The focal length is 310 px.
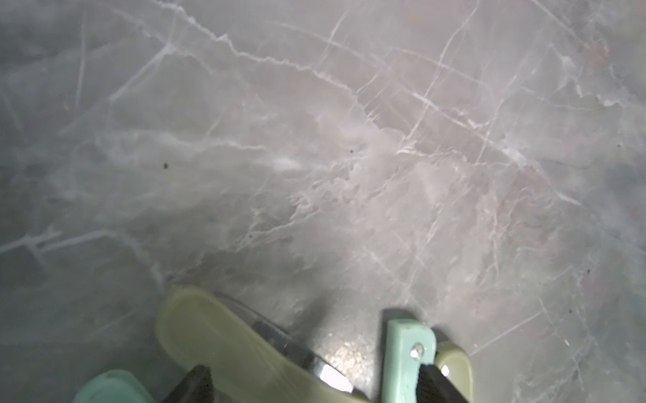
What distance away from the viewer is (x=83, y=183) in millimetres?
105

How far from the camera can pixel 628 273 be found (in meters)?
0.199

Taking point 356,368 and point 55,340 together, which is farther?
point 356,368

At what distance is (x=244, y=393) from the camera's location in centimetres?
11.2

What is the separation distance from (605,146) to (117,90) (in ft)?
0.903

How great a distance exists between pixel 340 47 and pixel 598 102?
0.185 meters

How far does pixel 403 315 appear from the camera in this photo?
0.141 metres

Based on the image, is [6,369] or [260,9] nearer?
[6,369]

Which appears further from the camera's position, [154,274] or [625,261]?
[625,261]

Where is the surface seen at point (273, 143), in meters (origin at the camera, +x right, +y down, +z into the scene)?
(-0.021, -0.022, 0.129)

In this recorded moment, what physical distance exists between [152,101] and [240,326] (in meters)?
0.084

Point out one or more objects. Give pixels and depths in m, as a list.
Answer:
- teal knife [400, 387]: 0.131 m
- olive knife [237, 354]: 0.113 m

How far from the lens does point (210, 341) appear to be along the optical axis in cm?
11.1

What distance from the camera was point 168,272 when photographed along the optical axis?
0.363 feet

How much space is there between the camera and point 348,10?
148 millimetres

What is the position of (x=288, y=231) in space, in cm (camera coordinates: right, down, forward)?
(-1.4, 1.2, 12.7)

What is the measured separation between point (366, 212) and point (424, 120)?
2.18 inches

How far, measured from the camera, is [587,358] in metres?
0.179
